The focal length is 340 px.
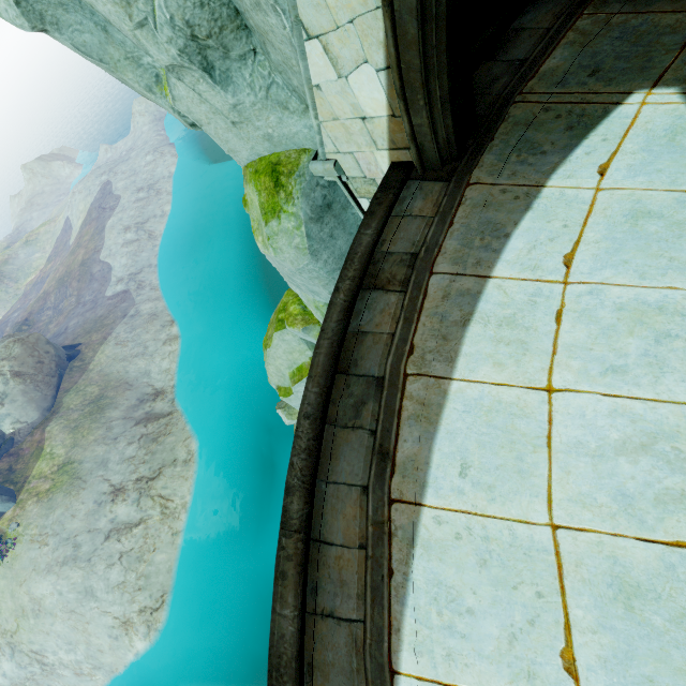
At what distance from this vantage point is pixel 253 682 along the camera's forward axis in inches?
837

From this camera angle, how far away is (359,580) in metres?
2.53

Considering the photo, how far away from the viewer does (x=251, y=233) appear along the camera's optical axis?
38.4 m

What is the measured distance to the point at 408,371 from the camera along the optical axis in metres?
2.93

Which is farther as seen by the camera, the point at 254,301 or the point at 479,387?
the point at 254,301

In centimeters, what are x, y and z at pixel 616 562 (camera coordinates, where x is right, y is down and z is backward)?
(153, 122, -191)

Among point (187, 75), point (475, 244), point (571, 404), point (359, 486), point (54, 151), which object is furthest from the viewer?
point (54, 151)

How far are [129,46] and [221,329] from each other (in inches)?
1072

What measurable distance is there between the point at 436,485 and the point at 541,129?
10.7 ft

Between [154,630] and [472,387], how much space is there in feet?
93.7

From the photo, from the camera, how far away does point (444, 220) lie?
131 inches

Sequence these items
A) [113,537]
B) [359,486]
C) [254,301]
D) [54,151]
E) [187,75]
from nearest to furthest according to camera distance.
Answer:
[359,486]
[187,75]
[113,537]
[254,301]
[54,151]

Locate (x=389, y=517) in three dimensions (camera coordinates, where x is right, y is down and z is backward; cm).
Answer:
(35, 131, -259)

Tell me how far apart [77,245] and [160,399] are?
3025 cm

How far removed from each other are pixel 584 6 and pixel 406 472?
480cm

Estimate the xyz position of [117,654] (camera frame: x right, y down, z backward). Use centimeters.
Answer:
(-1409, 1945, -2142)

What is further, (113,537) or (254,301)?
(254,301)

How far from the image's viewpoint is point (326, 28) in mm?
2771

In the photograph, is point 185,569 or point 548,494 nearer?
point 548,494

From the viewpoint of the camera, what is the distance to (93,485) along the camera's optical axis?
23562 mm

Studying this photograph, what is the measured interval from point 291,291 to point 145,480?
65.3ft

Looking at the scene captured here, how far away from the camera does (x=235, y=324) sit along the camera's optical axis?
30.3 meters

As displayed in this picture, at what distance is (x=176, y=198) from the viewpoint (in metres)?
43.4
